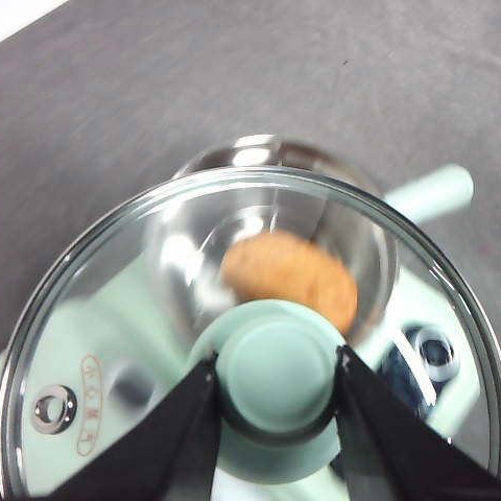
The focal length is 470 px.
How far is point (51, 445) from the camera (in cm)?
15.1
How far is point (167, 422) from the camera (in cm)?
8.6
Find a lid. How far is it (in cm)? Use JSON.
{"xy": [239, 289], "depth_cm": 19.8}
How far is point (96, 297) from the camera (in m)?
0.169
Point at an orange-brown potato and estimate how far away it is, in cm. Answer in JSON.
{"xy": [276, 265], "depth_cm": 23.2}
